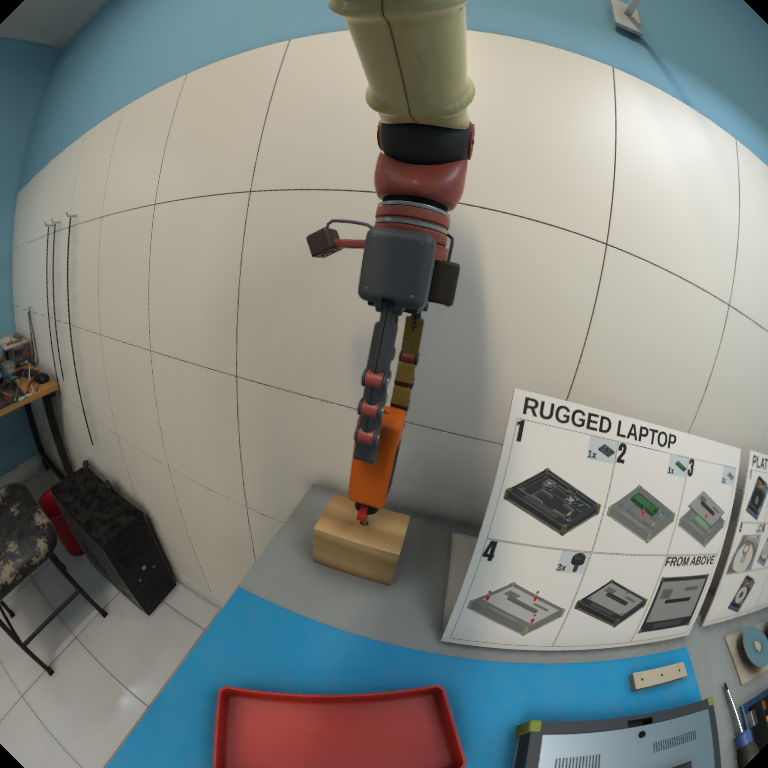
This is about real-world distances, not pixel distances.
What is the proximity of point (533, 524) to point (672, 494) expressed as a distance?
20.7 cm

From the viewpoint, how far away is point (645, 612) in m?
0.236

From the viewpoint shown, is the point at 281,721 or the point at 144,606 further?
the point at 144,606

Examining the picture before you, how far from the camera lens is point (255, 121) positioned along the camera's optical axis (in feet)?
1.130

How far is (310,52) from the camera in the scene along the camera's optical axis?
0.287 m

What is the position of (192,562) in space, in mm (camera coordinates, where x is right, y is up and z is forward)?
(-634, -591, 800)

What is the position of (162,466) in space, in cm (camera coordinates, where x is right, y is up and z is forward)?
(-56.3, -21.0, 65.0)

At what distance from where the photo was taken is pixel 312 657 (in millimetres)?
238

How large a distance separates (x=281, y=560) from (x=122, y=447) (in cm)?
71.8

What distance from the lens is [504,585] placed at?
279 mm

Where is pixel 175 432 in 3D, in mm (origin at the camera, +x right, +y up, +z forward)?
(-458, -107, 588)

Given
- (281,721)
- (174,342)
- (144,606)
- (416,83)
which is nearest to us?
(416,83)

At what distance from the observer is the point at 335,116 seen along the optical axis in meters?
0.324

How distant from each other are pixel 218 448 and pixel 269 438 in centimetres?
14.3

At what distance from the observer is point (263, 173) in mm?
372

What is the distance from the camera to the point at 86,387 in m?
0.674

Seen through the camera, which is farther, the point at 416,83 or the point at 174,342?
the point at 174,342

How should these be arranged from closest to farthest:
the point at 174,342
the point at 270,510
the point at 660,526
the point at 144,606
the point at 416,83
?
the point at 416,83
the point at 660,526
the point at 174,342
the point at 270,510
the point at 144,606

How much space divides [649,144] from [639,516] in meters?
0.487

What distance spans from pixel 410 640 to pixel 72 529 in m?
1.296

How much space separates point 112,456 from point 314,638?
93.2 centimetres

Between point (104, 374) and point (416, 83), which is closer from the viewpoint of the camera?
point (416, 83)

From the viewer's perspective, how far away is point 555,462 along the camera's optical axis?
298 mm
